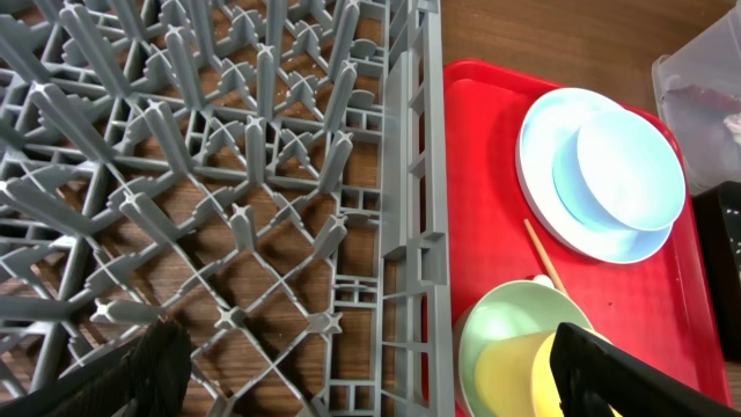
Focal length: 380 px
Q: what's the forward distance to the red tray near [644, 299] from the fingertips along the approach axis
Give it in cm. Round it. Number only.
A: 21
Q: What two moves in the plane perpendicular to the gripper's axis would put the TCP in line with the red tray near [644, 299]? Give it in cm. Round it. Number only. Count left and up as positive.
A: [-26, -16]
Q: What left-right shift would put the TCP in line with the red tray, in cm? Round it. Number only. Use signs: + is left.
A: -26
